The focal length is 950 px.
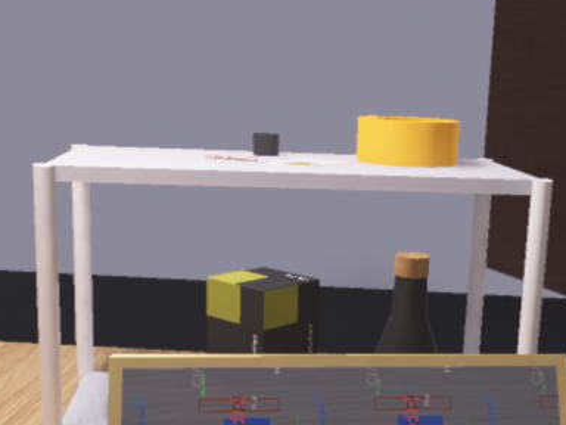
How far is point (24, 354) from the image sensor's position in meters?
1.287

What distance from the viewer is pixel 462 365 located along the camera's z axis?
665mm

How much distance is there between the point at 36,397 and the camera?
3.675 feet

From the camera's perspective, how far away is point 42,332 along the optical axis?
927 millimetres

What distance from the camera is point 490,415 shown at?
2.149 ft

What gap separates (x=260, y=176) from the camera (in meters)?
0.925

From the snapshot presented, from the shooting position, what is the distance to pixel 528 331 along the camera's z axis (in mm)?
953
